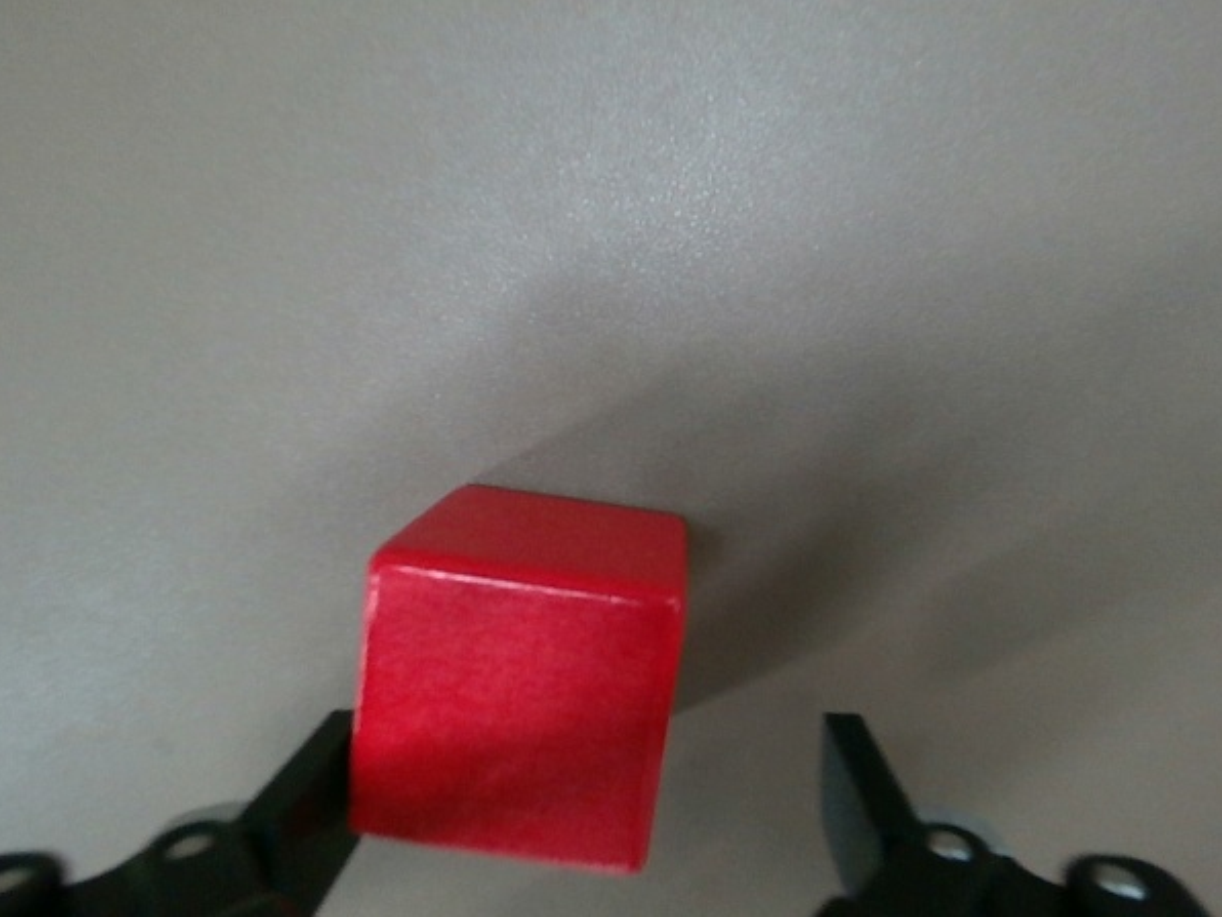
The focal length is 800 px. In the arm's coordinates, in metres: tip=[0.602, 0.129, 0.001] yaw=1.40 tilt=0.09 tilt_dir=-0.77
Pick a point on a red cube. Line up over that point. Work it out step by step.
Red cube: at (525, 610)
Where the gripper would land: (598, 734)
Error right in the image ~ -0.005 m
Error up in the image ~ 0.043 m
Image right, in the arm's axes = (cos(yaw), sin(yaw)) = (cos(1.40), sin(1.40)) = (0.170, 0.985)
Image up, in the arm's axes = (-sin(yaw), cos(yaw)) = (-0.985, 0.170)
Move = error right * image right + error up * image up = -0.005 * (0.170, 0.985) + 0.043 * (-0.985, 0.170) = (-0.043, 0.002) m
New position = tip + move = (0.602, 0.129) + (-0.043, 0.002) = (0.559, 0.131) m
Length of the move = sqrt((-0.043)**2 + 0.002**2) = 0.043 m
Lined up already (within 0.02 m)? 0.043 >= 0.02, so no
